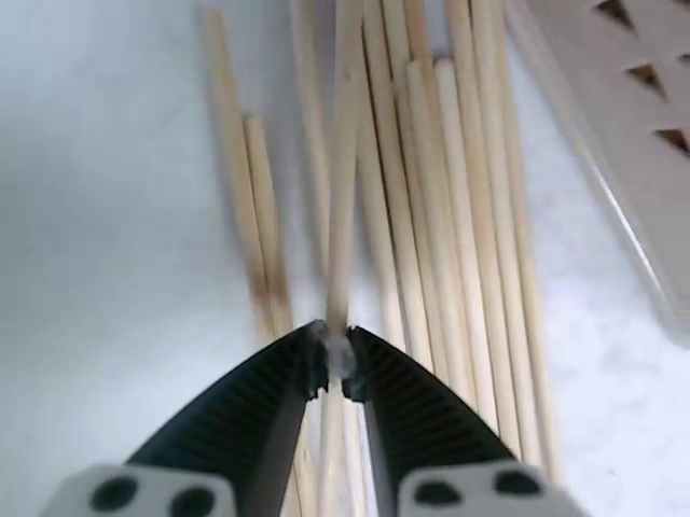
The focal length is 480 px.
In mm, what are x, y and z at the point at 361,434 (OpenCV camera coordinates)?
(2, 53, 147)

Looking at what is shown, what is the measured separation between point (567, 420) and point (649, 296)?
46 mm

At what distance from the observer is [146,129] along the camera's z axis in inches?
4.84

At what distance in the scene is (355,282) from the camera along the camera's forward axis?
13.8 cm

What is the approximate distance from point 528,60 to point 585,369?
94mm

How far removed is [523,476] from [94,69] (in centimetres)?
12.8

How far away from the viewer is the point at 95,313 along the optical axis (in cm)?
13.1

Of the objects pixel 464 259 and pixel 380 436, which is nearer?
pixel 380 436

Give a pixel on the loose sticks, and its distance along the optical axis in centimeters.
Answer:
(432, 215), 13.5 centimeters

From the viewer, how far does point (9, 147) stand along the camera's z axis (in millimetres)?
120

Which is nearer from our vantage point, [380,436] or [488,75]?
[380,436]

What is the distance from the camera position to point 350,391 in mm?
121

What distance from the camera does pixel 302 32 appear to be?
0.399 ft

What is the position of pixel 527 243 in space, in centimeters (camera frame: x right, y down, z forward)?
(5.0, -0.4, 14.0)

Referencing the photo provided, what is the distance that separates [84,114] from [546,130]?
0.395 ft

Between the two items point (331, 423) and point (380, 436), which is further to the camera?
point (331, 423)

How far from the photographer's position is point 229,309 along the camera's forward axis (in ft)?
0.443

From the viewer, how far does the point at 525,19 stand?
122 mm
